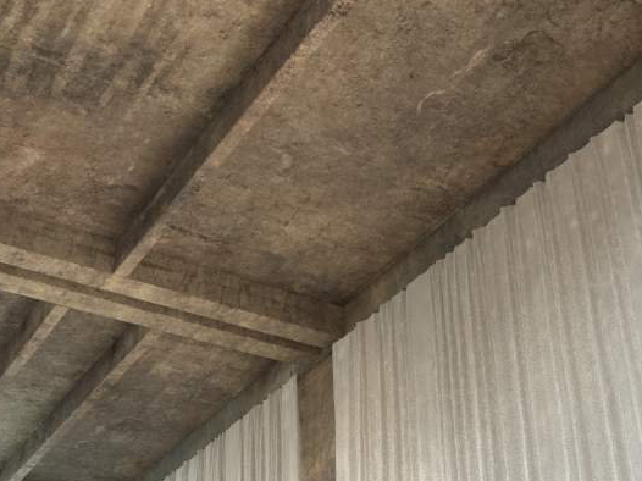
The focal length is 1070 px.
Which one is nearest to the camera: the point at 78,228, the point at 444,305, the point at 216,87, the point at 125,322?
the point at 216,87

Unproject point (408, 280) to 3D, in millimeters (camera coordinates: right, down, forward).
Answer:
(1215, 554, 14854)

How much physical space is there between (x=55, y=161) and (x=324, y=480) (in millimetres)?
5835

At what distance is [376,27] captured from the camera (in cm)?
1147

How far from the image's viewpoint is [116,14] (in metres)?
11.3

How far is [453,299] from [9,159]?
18.7 feet

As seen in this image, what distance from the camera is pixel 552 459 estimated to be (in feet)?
36.0

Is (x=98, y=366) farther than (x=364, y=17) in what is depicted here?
Yes

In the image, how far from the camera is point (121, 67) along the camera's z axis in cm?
1196

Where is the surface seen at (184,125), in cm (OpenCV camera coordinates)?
(-158, -134, 1276)

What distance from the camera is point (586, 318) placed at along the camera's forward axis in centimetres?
1115

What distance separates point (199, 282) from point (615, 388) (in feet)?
21.6

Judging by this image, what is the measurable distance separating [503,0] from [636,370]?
4.02m

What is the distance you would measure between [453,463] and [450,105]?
418 cm

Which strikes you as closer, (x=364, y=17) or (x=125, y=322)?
(x=364, y=17)

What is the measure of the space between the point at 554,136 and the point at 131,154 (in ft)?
16.8

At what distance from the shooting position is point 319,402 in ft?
52.9

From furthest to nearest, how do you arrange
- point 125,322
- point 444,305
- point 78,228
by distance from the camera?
1. point 125,322
2. point 78,228
3. point 444,305

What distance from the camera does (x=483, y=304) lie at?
1288 cm

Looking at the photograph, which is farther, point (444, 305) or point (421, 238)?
point (421, 238)

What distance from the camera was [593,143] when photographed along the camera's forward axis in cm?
1182

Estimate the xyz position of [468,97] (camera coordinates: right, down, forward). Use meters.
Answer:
(1.69, -1.64, 12.38)

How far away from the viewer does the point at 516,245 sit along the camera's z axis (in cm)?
1259
